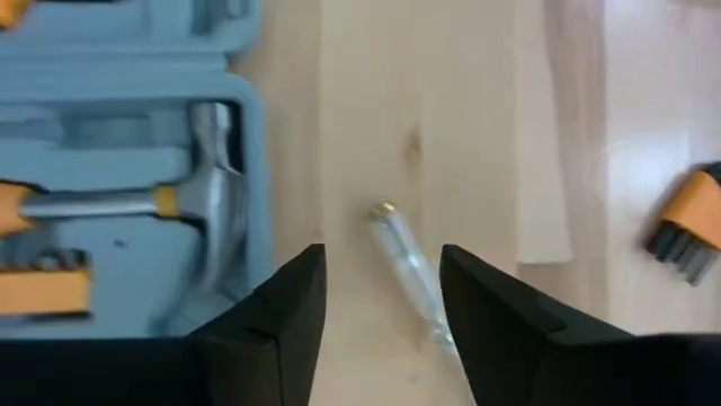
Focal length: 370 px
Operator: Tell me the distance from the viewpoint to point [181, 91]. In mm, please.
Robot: 134
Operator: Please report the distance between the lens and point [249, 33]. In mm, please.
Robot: 138
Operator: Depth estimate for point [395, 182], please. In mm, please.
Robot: 168
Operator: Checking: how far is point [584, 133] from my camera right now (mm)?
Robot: 177
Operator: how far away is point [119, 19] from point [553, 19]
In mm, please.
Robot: 190
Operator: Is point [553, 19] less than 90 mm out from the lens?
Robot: No.
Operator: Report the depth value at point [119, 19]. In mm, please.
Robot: 139
